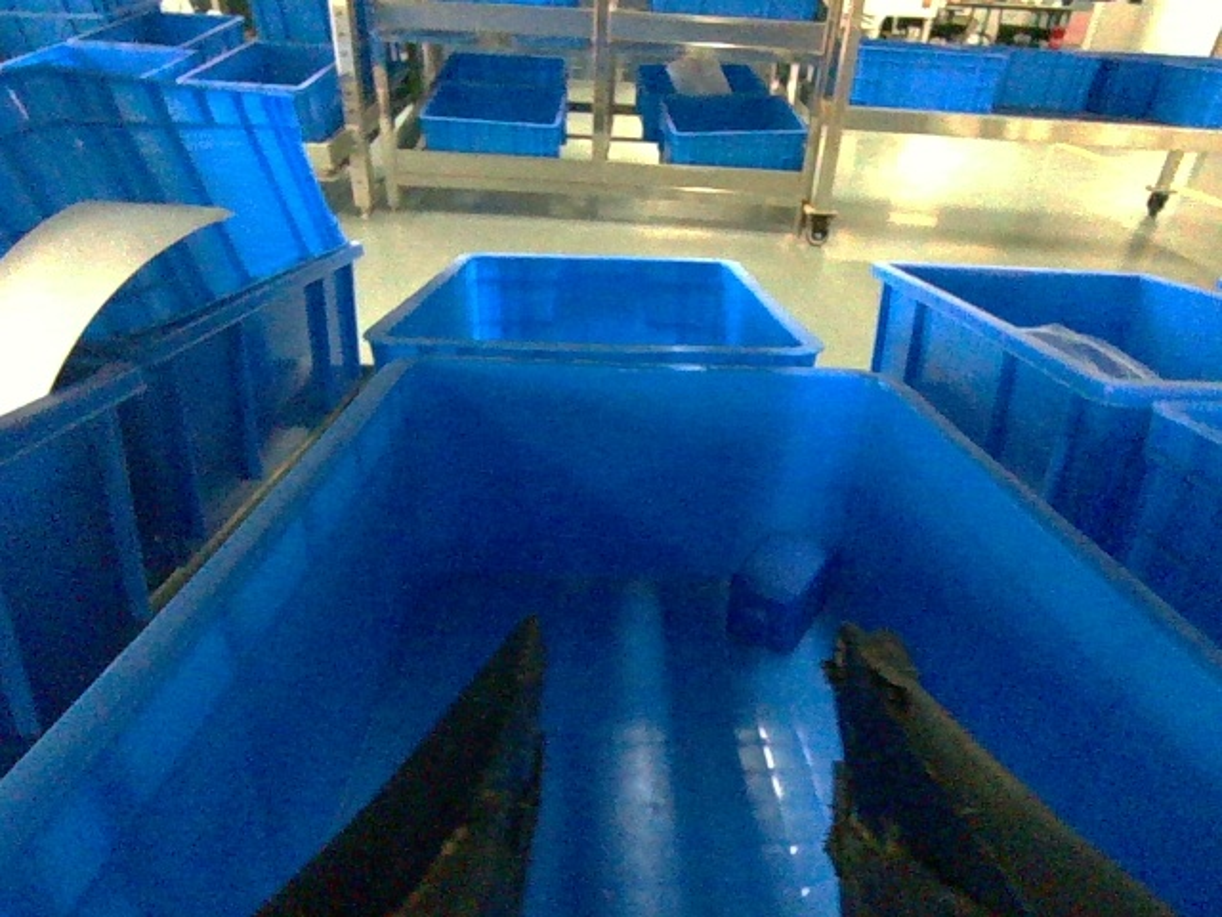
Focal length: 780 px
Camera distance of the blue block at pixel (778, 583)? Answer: 18.3 inches.
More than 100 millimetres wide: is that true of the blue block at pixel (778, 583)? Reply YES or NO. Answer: NO.
